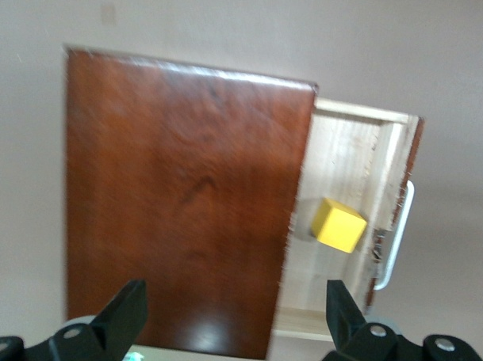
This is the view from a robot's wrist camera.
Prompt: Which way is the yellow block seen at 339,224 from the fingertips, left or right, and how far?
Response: right by 0.12 meters

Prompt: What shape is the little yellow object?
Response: It is shaped like a cube.

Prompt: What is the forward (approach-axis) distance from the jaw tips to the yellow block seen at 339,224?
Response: 0.23 meters

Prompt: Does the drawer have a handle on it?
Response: Yes, there is a pale, curved handle on the front of the drawer.

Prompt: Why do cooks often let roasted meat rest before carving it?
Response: Resting helps the meat hold on to more of its juices when it is cut.

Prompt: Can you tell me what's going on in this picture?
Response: A glossy reddish-brown wooden cabinet sits on a plain pale surface with its drawer pulled open, and a yellow block rests inside the drawer. Two black gripper fingers reach in from the bottom of the view.

